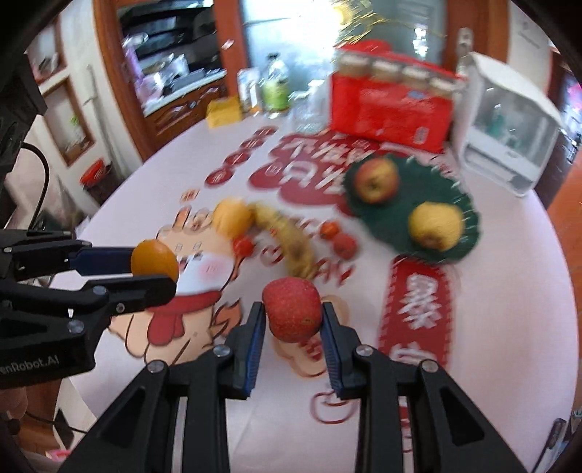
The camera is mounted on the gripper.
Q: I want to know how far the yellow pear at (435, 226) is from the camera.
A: The camera is 22.1 centimetres from the yellow pear at (435, 226).
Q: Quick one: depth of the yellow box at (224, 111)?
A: Estimated at 53.3 centimetres.
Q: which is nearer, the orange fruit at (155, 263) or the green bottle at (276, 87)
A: The closer one is the orange fruit.
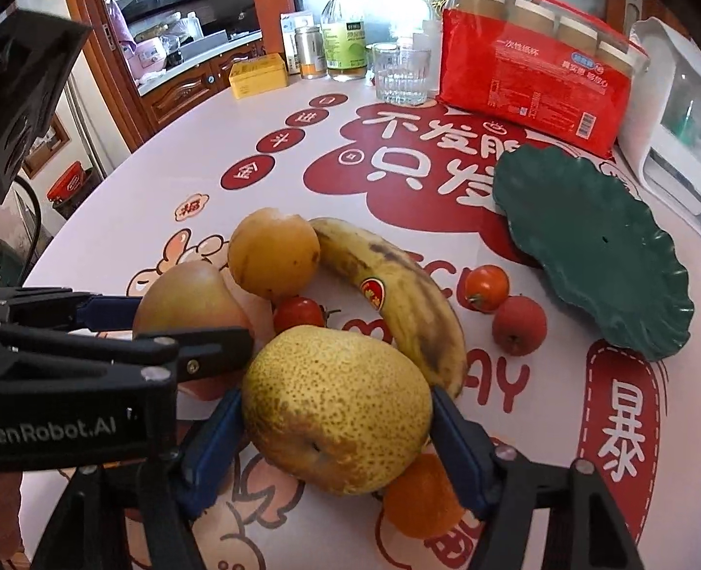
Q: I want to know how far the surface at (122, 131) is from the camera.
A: The camera is 81.8 centimetres from the surface at (122, 131).
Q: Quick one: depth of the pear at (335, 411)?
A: Estimated at 8.1 centimetres.
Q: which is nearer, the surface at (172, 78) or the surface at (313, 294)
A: The closer one is the surface at (313, 294).
